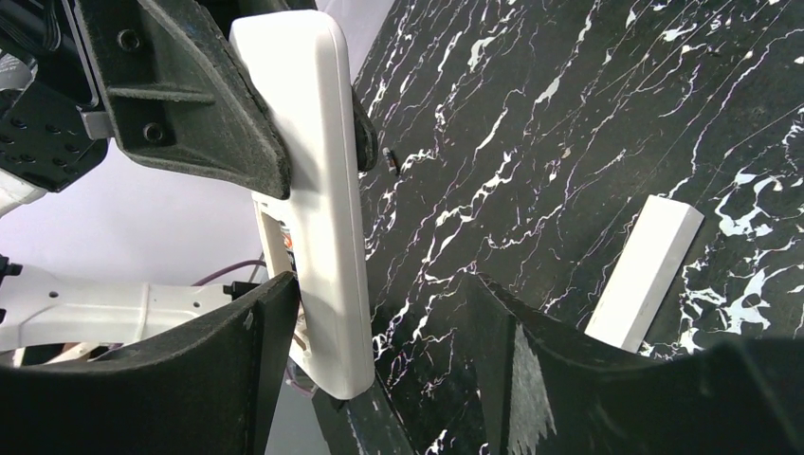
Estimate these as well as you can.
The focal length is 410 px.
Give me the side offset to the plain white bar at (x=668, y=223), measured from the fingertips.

right 17.0 cm

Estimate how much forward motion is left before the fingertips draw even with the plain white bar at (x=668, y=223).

about 7.8 cm

